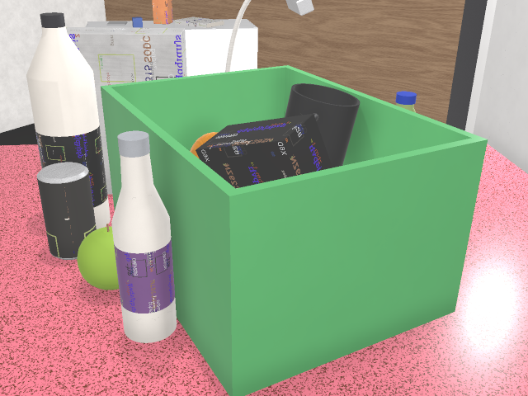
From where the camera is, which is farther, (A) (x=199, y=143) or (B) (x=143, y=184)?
(A) (x=199, y=143)

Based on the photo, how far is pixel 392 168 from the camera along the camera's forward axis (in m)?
0.537

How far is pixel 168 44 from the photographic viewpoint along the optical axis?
0.868 metres

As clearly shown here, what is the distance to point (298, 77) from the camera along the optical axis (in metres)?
0.865

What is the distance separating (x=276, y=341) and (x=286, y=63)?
3412 millimetres

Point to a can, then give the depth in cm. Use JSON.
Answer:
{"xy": [66, 207], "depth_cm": 74.3}

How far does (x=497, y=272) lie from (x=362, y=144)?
25.2 centimetres

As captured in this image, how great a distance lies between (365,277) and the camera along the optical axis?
0.578m

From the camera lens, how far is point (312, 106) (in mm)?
696

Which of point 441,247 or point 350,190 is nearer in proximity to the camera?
point 350,190

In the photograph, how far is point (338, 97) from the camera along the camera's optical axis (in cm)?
76.9

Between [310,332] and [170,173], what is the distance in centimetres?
21.5

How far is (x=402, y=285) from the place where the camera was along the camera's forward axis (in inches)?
24.14

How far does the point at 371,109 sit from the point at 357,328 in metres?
0.285

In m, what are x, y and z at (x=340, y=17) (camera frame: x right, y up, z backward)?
(0.469, 1.107, -3.473)

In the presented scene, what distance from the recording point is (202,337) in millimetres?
595

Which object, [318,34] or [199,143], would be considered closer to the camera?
[199,143]

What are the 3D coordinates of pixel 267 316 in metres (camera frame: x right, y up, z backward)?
(0.003, -0.111, -0.530)
